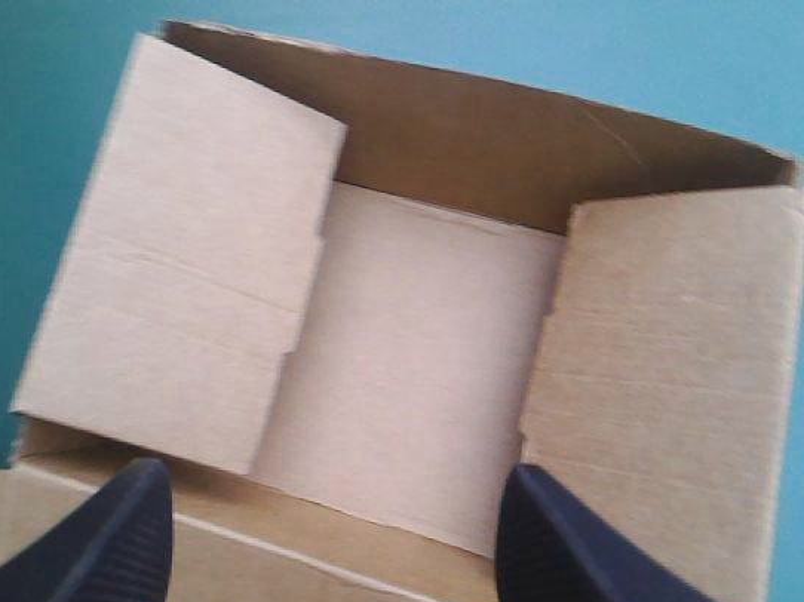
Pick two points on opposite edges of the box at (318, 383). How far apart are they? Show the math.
Actual span ≈ 28.4 cm
Opposite edges: (32, 349), (782, 440)
Span in the image = sqrt((782 - 32)^2 + (440 - 349)^2) = 756 px
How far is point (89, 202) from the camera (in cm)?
31.0
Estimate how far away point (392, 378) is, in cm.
39.3
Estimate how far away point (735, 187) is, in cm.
32.3
